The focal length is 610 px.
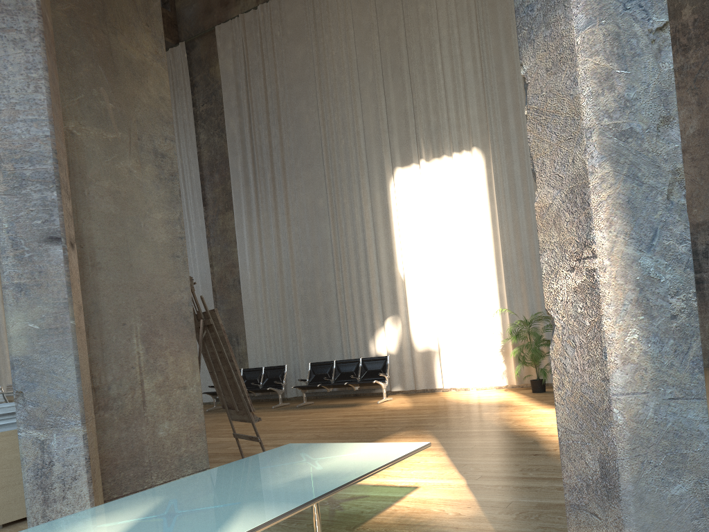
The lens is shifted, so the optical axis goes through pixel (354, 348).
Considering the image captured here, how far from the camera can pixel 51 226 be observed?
316cm

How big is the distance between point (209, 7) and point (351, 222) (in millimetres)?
6547

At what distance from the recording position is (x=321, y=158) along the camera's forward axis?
502 inches

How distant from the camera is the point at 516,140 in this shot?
1072cm

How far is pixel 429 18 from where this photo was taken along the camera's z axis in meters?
11.3

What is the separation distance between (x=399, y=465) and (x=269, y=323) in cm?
877

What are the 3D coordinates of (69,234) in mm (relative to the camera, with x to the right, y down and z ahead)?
(-1547, -618, 3303)

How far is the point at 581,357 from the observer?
183 cm

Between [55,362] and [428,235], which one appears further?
[428,235]

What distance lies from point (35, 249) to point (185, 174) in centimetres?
1242

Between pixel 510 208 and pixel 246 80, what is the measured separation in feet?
22.4

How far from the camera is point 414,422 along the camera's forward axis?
317 inches

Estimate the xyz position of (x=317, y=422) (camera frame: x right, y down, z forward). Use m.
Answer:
(-0.55, 1.11, 9.06)

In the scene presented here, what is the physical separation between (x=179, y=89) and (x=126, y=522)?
14.6m

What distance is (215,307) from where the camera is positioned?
578 inches

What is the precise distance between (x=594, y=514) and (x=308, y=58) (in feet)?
42.2

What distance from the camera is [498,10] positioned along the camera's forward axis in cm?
1071

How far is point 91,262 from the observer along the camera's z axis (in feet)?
13.7

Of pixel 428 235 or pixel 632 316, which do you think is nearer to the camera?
pixel 632 316

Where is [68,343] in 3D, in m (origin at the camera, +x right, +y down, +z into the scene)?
(-1.49, -0.03, 3.17)

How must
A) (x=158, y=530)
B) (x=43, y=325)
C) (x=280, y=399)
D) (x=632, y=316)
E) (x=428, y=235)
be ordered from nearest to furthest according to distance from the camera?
(x=632, y=316) → (x=158, y=530) → (x=43, y=325) → (x=428, y=235) → (x=280, y=399)

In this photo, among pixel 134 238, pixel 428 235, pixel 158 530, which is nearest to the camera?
pixel 158 530
